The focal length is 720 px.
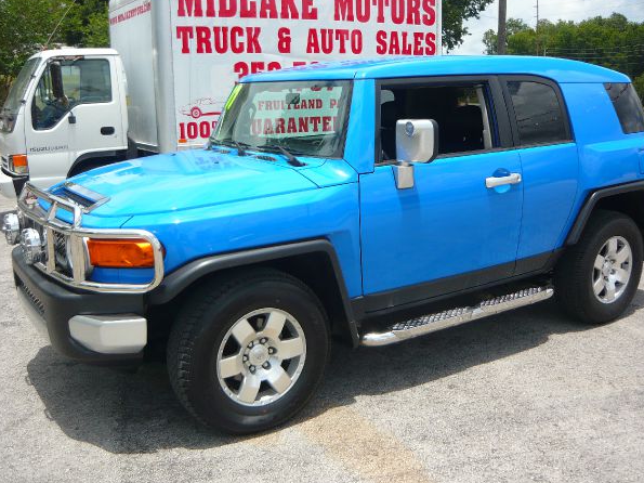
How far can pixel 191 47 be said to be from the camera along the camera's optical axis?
7.78m

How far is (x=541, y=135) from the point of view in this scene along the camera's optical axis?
15.3 feet

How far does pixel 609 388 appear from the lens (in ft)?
13.7

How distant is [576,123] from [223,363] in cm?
290

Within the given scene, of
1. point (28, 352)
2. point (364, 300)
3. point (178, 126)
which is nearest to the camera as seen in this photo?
point (364, 300)

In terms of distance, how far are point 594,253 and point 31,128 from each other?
6.56 m

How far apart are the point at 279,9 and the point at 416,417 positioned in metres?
5.65

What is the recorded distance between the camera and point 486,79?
4503mm

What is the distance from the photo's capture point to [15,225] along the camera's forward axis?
4171 mm

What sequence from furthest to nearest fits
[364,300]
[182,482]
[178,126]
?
[178,126], [364,300], [182,482]

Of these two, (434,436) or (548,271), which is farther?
(548,271)

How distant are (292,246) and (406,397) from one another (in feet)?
3.90

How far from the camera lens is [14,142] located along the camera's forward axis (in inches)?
337

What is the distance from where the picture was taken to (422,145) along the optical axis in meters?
3.77

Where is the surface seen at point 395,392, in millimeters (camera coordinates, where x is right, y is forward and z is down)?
(429, 4203, 880)

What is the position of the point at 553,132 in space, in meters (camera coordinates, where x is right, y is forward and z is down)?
(1.52, 4.74, -0.71)

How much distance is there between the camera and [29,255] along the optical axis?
380 centimetres

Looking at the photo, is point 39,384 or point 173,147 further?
point 173,147

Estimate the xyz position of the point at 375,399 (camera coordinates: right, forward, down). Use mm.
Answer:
(303, 4121, 900)

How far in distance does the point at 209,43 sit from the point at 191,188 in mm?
4674

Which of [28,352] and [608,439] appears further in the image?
[28,352]

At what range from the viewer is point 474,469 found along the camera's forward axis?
131 inches

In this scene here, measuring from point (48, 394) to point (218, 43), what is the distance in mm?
4748
